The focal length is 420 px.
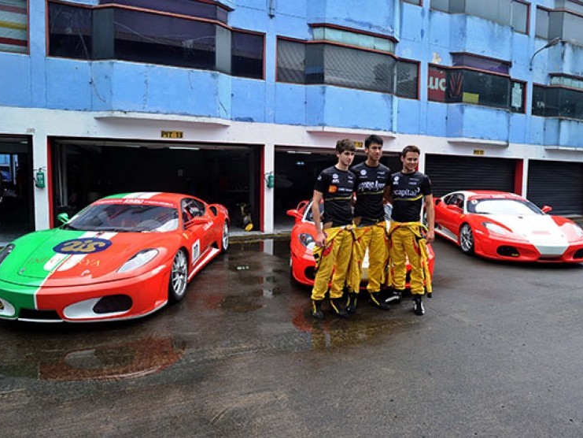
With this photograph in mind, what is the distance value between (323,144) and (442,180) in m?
5.16

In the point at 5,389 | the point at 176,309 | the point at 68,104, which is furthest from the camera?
the point at 68,104

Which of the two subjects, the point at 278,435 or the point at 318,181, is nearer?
the point at 278,435

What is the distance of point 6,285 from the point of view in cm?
377

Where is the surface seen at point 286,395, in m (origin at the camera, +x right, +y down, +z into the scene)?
(-0.03, 1.20, 2.91)

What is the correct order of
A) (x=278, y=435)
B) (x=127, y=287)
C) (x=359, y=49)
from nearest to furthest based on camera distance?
(x=278, y=435) < (x=127, y=287) < (x=359, y=49)

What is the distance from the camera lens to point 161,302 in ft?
14.5

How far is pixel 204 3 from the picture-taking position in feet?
31.9

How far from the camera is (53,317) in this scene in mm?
3756

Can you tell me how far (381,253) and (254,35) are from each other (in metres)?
8.13

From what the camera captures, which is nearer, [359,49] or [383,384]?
[383,384]

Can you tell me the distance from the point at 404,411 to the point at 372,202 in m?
2.39

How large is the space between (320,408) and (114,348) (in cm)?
191

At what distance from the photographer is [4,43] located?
8637mm

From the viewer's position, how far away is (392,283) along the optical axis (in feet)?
16.3

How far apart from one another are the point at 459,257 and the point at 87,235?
6.26m

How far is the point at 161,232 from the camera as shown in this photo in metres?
5.08

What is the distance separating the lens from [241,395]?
2893 mm

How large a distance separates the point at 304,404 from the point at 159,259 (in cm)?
232

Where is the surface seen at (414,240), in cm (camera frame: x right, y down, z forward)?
(135, 24, 470)

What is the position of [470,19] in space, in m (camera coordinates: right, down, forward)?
(5.73, -6.40, 13.78)

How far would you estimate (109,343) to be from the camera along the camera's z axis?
12.2 ft
